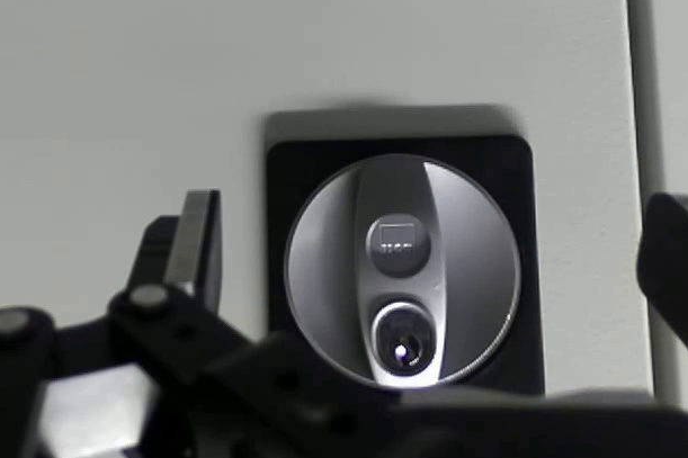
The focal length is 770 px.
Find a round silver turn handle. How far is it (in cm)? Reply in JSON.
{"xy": [402, 270], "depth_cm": 23.6}
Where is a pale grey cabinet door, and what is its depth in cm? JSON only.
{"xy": [16, 1], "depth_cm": 27.9}
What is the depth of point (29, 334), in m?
0.107
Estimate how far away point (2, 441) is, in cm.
8.5
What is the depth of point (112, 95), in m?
0.271
